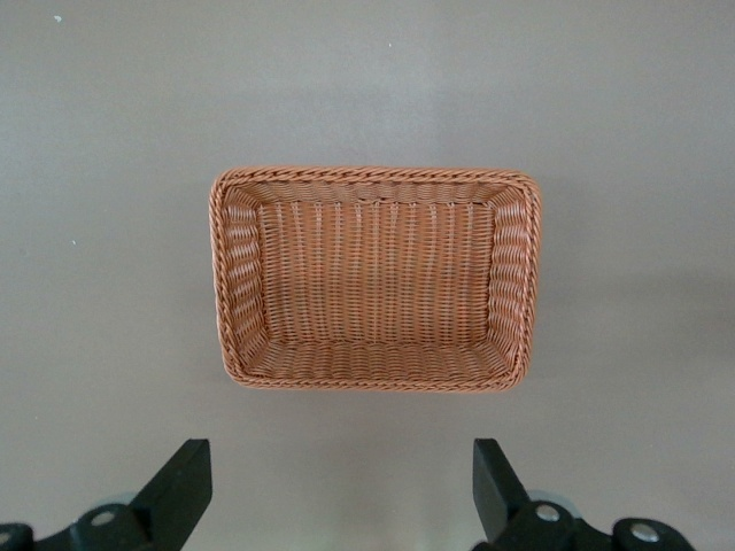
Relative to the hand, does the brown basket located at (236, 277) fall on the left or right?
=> Left
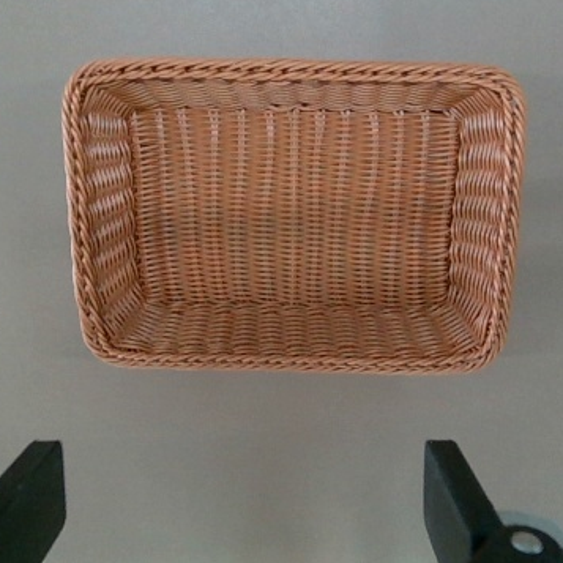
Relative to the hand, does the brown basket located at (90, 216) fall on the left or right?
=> Left
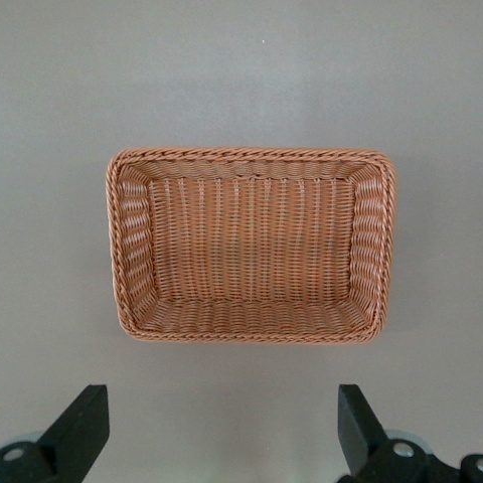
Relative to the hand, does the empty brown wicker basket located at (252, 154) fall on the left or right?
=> Right
